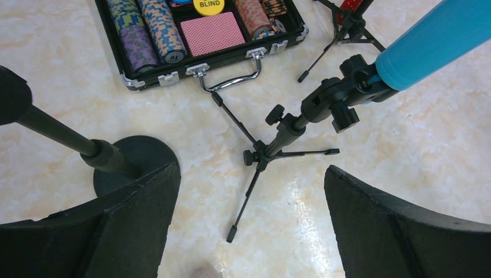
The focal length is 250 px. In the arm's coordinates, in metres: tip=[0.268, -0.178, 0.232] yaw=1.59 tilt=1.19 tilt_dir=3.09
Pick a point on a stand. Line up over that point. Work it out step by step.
Stand: at (352, 28)
Where the gripper would land: (224, 200)
Error right in the image ≈ 0.191 m
Error up in the image ≈ 0.264 m
Image right, in the arm's axes = (cos(yaw), sin(yaw)) = (cos(1.59), sin(1.59)) = (-0.019, 1.000)
Image up, in the arm's axes = (-sin(yaw), cos(yaw)) = (-1.000, -0.019)
Move = error right * image right + error up * image up = 0.191 * (-0.019, 1.000) + 0.264 * (-1.000, -0.019) = (-0.268, 0.186) m
Goal = tip + move = (0.268, -0.178) + (-0.268, 0.186) = (0.000, 0.008) m
Length of the move = sqrt((-0.268)^2 + 0.186^2) = 0.326 m
Already lined up (within 0.02 m)? 0.326 >= 0.02, so no
